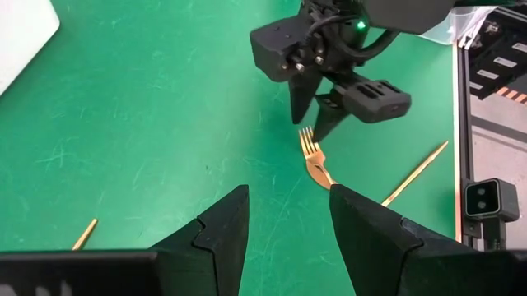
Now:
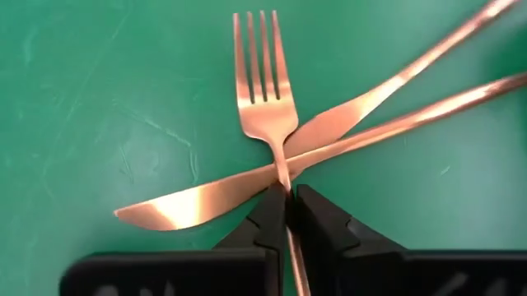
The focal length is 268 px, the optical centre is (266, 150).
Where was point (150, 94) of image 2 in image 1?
[307, 213]
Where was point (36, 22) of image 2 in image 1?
[278, 188]
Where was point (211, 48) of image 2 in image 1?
[324, 202]
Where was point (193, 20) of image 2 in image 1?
[319, 193]
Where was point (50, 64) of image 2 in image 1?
[281, 200]
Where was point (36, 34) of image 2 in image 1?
[278, 191]
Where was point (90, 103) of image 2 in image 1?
[290, 213]
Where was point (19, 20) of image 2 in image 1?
[274, 187]
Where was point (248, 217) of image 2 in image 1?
on the gripper
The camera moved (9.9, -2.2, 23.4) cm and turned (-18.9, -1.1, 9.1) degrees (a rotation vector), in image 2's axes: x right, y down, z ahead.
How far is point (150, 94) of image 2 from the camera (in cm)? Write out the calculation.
Same point in image 1: (307, 213)
Lens distortion: small
Without the rotation = (307, 213) rotated by (18.9, 1.1, -9.1) degrees = (314, 116)
Disparity in x = 314 - 150 = 164 px
Pixels from centre = 314 - 266 = 48 px
Depth = (focal length * move right - pixels from centre * move ahead) / disparity = (268 * 9.9 - 48 * 23.4) / 164 = (2653.2 - 1123.2) / 164 = 1530 / 164 = 9.3 cm
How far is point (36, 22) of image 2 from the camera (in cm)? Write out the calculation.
Same point in image 1: (278, 188)
Lens distortion: small
Without the rotation = (278, 188) rotated by (18.9, 1.1, -9.1) degrees = (282, 96)
Disparity in x = 282 - 36 = 246 px
Pixels from centre = 282 - 266 = 16 px
Depth = (focal length * move right - pixels from centre * move ahead) / disparity = (268 * 9.9 - 16 * 23.4) / 246 = (2653.2 - 374.4) / 246 = 2278.8 / 246 = 9.3 cm
